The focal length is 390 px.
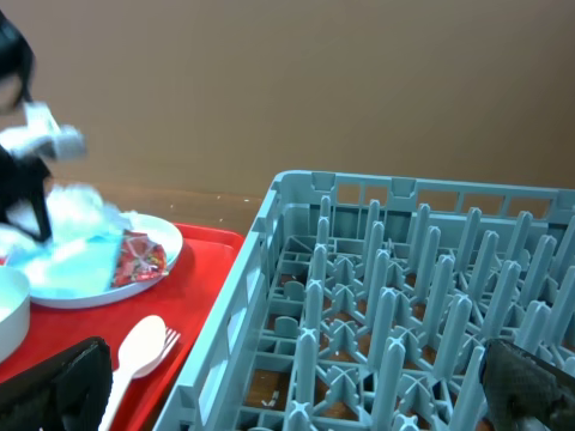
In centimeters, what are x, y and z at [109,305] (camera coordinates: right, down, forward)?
(-17.7, 9.0, 39.0)

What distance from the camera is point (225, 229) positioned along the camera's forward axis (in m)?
0.55

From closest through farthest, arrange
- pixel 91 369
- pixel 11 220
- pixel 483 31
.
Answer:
pixel 91 369 < pixel 11 220 < pixel 483 31

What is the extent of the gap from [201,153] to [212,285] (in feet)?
0.90

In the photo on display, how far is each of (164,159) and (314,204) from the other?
301 millimetres

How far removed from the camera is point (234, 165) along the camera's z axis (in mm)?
628

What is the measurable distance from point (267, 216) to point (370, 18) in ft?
1.05

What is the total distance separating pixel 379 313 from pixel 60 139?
356 millimetres

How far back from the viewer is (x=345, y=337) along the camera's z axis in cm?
32.9

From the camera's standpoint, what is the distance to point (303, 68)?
54.7cm

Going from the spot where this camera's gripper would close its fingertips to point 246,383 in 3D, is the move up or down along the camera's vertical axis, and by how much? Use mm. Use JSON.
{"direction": "down", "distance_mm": 95}

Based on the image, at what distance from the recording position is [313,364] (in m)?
0.24

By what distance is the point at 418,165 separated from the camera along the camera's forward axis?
0.57m

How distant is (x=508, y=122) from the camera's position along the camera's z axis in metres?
0.53

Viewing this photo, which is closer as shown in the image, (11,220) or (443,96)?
(11,220)

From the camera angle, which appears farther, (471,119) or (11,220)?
(471,119)

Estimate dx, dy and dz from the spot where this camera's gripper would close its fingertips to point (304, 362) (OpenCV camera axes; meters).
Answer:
(0.009, 0.056, 0.145)

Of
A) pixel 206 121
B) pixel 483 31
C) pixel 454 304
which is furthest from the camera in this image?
pixel 206 121

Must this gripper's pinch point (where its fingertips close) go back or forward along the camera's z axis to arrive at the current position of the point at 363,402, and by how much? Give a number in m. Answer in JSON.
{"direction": "forward", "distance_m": 0.189}

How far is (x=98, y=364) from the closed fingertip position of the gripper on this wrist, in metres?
0.05

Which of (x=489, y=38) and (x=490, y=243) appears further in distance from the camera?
(x=489, y=38)

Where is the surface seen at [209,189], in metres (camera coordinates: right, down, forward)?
(-0.130, -0.043, 0.654)

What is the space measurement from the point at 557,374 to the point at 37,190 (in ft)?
1.33

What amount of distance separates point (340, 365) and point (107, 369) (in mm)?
245

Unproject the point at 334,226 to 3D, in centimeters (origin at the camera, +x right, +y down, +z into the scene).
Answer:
(5.9, 1.4, 48.5)

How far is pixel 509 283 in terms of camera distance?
33.3cm

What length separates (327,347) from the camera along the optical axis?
326 mm
